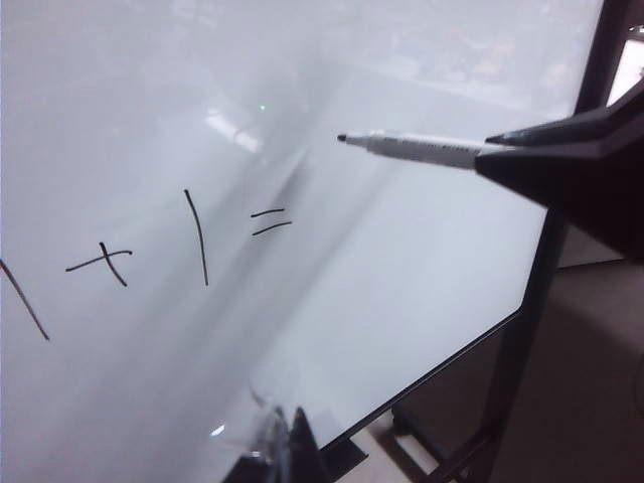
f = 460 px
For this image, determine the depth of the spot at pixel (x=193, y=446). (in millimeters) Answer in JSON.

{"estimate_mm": 368}

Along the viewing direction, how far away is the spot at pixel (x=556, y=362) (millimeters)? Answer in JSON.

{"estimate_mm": 1406}

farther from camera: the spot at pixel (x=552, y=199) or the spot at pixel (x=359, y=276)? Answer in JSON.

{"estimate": "spot at pixel (x=359, y=276)"}

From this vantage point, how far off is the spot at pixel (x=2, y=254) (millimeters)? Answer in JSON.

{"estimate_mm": 221}

